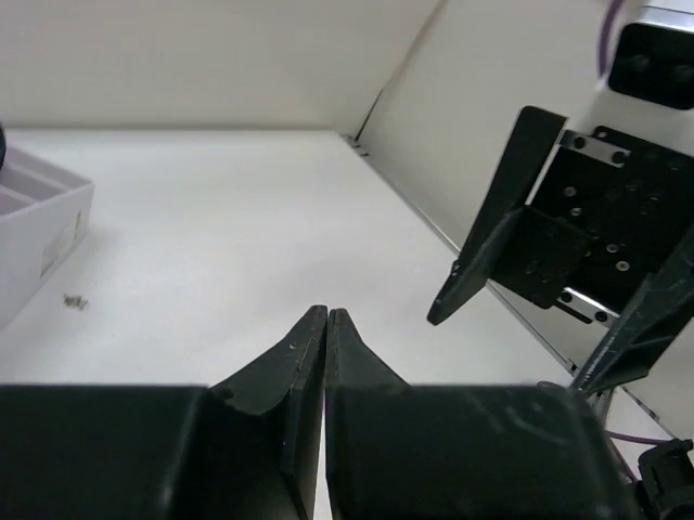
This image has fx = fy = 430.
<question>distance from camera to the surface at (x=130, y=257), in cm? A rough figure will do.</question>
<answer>The range from the camera to the surface at (x=130, y=257) is 46 cm.</answer>
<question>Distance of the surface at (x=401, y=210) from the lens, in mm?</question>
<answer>Along the camera's viewing axis, the surface at (x=401, y=210) is 819 mm out.</answer>
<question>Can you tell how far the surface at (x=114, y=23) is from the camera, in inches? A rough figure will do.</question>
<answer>From the lens, the surface at (x=114, y=23) is about 19 in away.</answer>
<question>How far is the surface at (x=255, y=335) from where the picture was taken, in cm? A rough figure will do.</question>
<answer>The surface at (x=255, y=335) has a depth from the camera of 47 cm.</answer>
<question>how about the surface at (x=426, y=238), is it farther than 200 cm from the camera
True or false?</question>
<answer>False</answer>
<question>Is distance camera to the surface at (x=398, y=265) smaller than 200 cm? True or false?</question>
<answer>True</answer>
